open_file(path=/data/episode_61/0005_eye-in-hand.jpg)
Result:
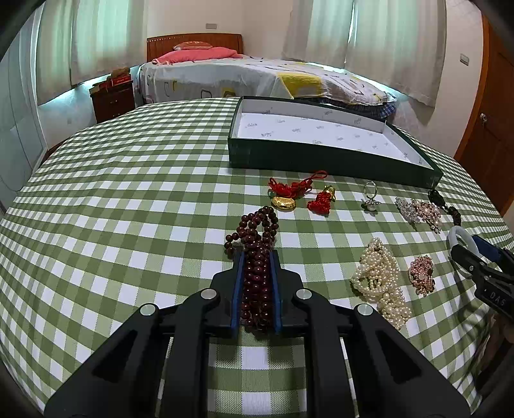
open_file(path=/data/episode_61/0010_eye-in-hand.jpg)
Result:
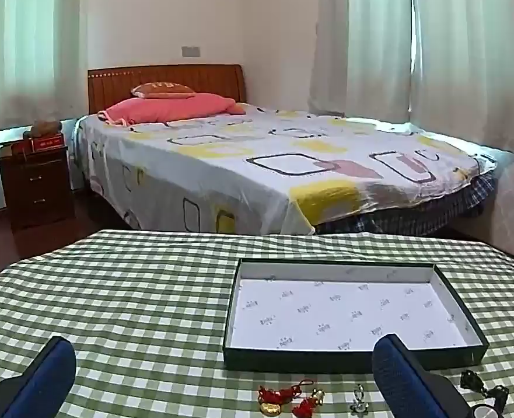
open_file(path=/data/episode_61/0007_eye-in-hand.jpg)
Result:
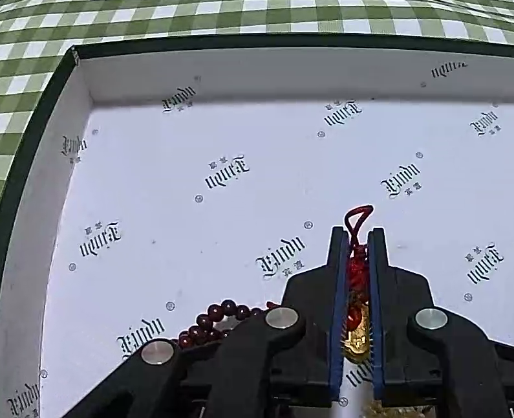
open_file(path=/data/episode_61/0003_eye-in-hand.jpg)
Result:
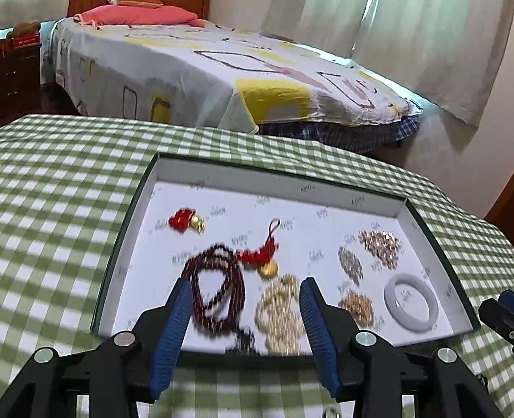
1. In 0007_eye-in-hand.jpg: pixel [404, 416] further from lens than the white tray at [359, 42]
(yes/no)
no
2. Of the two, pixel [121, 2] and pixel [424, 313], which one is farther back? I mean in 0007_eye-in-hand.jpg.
pixel [121, 2]
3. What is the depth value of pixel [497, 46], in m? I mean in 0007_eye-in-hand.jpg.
0.150 meters
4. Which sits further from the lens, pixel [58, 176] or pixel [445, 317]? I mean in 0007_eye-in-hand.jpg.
pixel [58, 176]
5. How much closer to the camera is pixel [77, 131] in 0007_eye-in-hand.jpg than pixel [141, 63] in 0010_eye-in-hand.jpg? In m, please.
2.369 meters
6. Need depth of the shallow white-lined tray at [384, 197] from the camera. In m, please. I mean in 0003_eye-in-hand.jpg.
0.352 meters
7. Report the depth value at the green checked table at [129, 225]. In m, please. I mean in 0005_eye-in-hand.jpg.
0.147 meters
